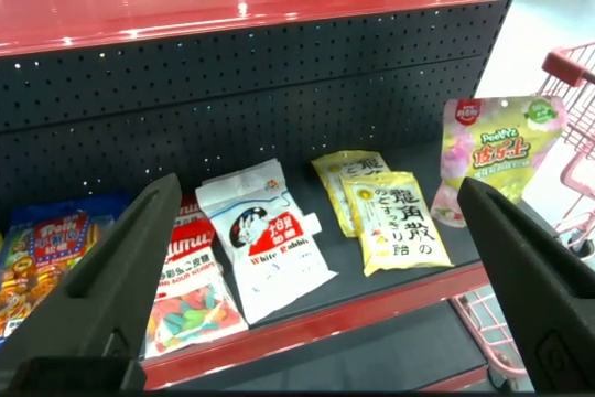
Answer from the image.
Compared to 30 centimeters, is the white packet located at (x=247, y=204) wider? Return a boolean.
False
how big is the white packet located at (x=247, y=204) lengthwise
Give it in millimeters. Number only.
215
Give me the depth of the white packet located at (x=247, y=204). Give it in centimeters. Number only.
55.1
